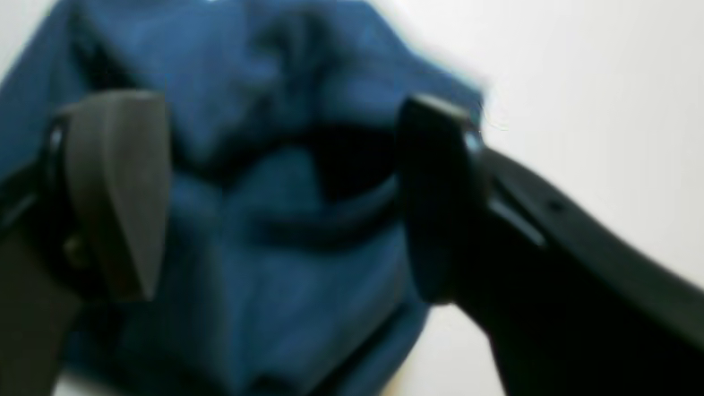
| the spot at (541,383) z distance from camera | 3.0 in. |
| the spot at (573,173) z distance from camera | 11.8 in. |
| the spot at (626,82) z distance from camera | 12.7 in. |
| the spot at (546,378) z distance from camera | 2.9 in. |
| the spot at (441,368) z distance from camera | 10.1 in. |
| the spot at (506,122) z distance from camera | 11.5 in. |
